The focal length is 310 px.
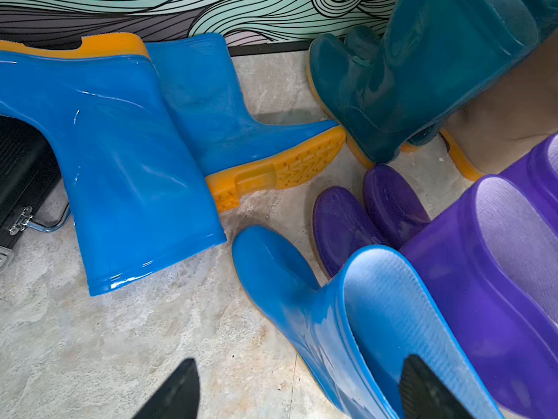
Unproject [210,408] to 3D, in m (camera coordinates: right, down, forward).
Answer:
(-0.077, 0.213, 0.379)

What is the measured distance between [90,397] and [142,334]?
75mm

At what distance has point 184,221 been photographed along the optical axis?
0.38 meters

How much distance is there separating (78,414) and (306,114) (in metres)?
0.47

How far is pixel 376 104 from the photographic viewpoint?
0.42 metres

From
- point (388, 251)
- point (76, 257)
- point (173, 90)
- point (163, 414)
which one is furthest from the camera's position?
point (173, 90)

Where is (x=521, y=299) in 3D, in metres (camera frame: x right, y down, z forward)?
(0.142, 0.049, 0.174)

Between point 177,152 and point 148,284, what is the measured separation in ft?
0.53

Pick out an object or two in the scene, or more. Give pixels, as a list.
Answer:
- standing blue boot (343, 338)

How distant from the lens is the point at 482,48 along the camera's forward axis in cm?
26.7

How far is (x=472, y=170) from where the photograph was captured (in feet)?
1.62

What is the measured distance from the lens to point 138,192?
1.214ft

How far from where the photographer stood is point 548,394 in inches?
7.35

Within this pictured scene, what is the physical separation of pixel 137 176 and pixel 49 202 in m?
0.16

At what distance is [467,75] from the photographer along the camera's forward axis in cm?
29.1

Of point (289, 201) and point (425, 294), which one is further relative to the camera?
point (289, 201)

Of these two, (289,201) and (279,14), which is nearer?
(289,201)

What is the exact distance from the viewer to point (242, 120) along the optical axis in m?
0.45
